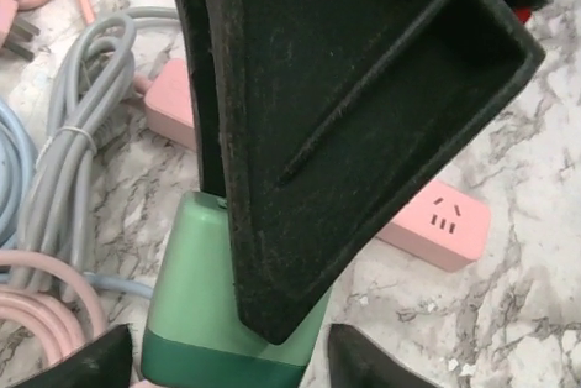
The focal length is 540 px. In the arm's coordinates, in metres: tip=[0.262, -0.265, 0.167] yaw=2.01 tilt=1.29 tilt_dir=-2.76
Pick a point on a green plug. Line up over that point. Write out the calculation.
Green plug: at (206, 355)
Going straight down, the gripper lands at: (230, 336)
Error right in the picture ≈ -0.008 m
Error up in the picture ≈ -0.010 m
Picture right, in the arm's axes = (cos(yaw), sin(yaw)) = (cos(2.01), sin(2.01)) = (-0.425, 0.905)
Picture up, in the arm's axes = (-sin(yaw), cos(yaw)) = (-0.905, -0.425)
Move = error right * picture right + error up * picture up = -0.008 * (-0.425, 0.905) + (-0.010) * (-0.905, -0.425) = (0.012, -0.003) m
New position = tip + move = (0.262, -0.265) + (0.012, -0.003) = (0.274, -0.268) m
Length of the move = sqrt(0.012^2 + (-0.003)^2) = 0.012 m
Already lined up (within 0.02 m)? 0.012 < 0.02, so yes
